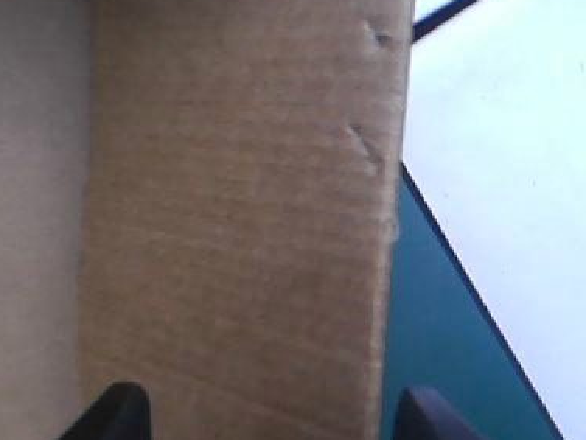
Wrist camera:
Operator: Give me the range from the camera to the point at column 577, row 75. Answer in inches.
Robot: Approx. 10.2 inches
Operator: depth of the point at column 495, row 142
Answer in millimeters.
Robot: Approx. 259 millimeters
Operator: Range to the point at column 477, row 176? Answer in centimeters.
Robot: Approx. 25.9 centimeters
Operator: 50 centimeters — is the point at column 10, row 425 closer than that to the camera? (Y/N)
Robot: Y
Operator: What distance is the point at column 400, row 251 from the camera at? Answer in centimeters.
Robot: Approx. 25.7 centimeters
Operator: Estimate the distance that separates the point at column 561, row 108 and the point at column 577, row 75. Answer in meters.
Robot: Approx. 0.012 meters
